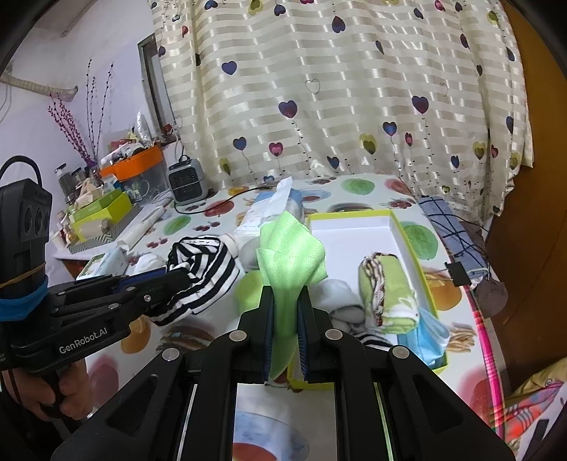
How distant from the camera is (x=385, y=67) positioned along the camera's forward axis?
44.5 cm

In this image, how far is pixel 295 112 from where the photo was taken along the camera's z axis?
25.12 inches

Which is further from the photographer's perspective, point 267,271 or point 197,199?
point 197,199

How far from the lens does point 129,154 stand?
0.64m

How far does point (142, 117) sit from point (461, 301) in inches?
44.91

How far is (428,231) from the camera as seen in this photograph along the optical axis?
32.7cm

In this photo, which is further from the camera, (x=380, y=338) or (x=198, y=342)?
(x=198, y=342)

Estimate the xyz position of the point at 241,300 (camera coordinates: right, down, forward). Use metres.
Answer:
(-0.042, 0.065, 0.218)

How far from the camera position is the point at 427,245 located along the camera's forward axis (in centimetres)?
30.2

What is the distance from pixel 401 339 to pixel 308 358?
0.555 ft

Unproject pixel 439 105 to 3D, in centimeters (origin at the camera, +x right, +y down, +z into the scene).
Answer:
(52.9, -44.6, 48.4)

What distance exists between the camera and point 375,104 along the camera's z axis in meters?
0.54

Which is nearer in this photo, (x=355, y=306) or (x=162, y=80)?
(x=355, y=306)

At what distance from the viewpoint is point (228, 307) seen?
0.29 m

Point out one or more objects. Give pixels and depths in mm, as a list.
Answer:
- green rolled cloth (386, 287): 204 mm
- lime-rimmed box (404, 242): 286 mm

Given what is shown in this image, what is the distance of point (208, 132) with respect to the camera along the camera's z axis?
67.1cm

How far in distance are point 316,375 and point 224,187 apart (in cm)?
79.2

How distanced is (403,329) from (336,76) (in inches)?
26.77
